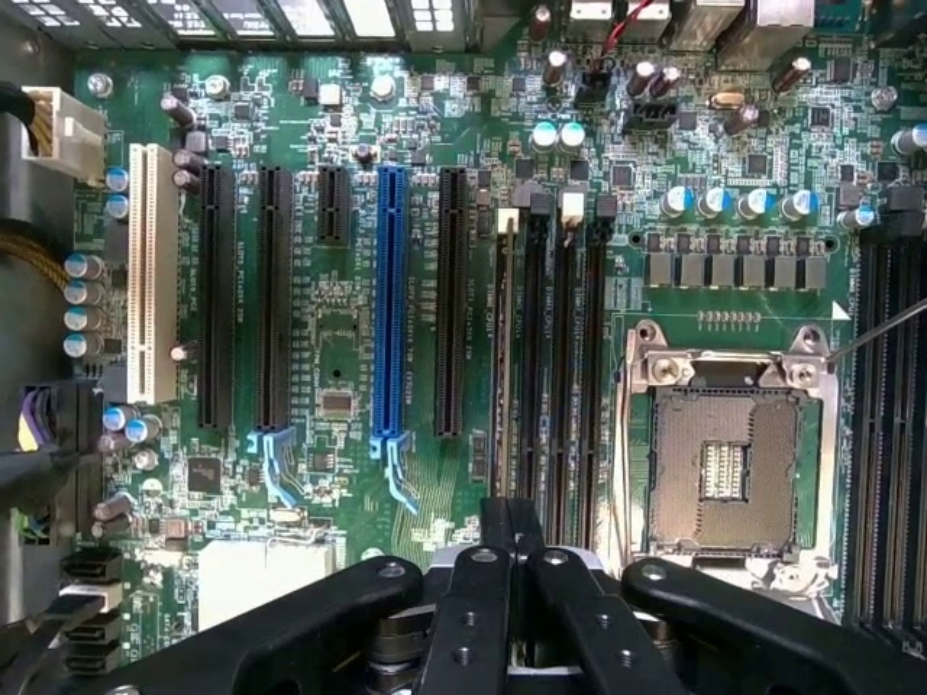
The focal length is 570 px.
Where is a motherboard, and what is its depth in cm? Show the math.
Position in the image: (400, 288)
Endpoints: (68, 352), (857, 308)
Apparent span = √((857 − 68)² + (352 − 308)²) = 790 px
Actual span ≈ 27.1 cm
Depth = focal length × actual span / apparent span = 570 × 27.1 / 790 = 19.6 cm
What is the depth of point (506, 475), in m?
0.198
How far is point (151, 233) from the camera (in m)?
0.186
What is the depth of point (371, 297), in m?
0.200
